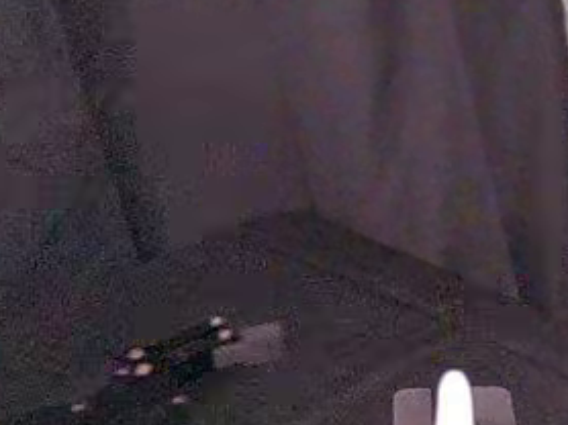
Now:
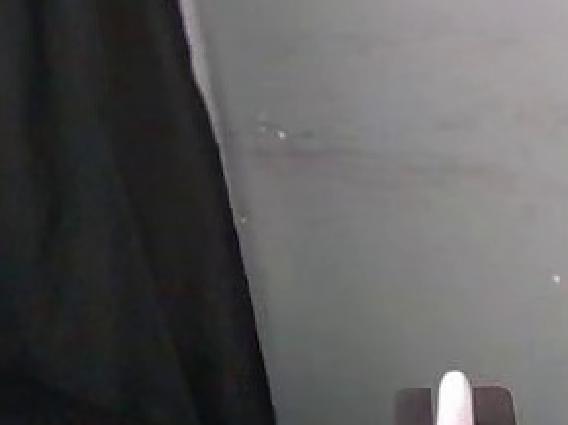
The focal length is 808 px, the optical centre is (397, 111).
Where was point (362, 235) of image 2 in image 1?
out of view
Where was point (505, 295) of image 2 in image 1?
out of view
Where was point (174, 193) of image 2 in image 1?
[513, 54]
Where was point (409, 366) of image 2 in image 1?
out of view
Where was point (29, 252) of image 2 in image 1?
[364, 106]
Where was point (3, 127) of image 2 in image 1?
out of view
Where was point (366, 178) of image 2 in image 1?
out of view
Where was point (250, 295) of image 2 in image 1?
out of view
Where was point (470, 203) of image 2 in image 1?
out of view
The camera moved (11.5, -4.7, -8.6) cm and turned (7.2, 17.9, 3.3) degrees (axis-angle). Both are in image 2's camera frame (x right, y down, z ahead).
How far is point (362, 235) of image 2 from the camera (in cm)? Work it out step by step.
Same point in image 1: out of view, so can't triangulate
Estimated depth ≈ 90.9 cm
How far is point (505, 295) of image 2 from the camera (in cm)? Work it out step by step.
Same point in image 1: out of view, so can't triangulate
Estimated depth ≈ 82.7 cm
